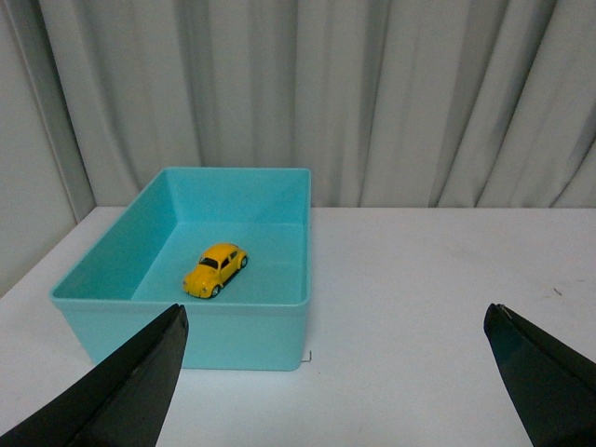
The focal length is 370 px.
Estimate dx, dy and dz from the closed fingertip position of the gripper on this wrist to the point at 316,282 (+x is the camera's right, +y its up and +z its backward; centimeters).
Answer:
(1.7, -5.4, -41.9)

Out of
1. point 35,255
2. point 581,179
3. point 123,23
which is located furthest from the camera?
point 581,179

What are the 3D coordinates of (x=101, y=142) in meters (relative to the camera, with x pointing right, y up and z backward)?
(-0.303, 0.133, -0.572)

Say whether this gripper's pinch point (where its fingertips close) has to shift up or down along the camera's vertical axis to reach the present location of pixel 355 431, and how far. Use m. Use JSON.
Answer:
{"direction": "down", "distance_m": 0.160}

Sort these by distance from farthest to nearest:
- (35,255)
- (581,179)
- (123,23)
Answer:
(581,179)
(35,255)
(123,23)

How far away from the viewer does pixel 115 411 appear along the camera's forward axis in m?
0.068

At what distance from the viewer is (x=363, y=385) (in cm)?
37.3

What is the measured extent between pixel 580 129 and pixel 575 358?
64.4 centimetres

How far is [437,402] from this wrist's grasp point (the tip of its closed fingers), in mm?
320

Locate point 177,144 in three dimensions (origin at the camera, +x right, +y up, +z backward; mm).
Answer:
(-185, 130, -571)

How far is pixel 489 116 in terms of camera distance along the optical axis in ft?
1.868

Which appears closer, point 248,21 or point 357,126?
point 248,21

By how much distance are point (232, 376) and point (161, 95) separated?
394 mm

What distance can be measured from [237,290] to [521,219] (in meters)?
0.554

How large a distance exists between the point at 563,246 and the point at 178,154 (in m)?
0.654

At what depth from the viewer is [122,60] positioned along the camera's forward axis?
51.1cm

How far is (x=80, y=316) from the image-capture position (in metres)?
0.333

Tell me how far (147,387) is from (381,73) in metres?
0.552

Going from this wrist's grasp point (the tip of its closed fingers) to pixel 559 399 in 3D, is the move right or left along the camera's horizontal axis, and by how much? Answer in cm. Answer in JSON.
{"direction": "right", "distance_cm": 4.6}

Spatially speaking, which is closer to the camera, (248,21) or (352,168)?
(248,21)

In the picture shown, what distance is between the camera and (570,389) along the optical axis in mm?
74

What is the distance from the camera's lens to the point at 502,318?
9.4 centimetres

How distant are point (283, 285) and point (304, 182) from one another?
0.558 ft

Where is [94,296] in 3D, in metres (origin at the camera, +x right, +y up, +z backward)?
(-0.217, -0.072, -0.395)

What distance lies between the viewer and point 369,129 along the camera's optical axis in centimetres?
58.4

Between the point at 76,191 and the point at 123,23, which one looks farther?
the point at 76,191

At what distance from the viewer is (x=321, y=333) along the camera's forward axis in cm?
43.2
